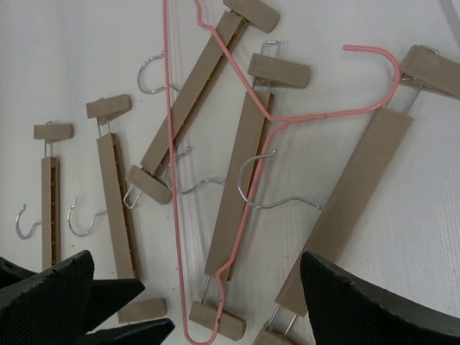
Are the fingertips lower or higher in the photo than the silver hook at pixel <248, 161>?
Lower

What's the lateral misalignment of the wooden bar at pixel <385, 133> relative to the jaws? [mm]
149 right

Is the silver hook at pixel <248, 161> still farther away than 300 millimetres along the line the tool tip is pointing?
No

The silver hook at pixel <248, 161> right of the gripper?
Yes

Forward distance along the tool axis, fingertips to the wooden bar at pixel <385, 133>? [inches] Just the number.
5.4

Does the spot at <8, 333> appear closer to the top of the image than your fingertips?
No

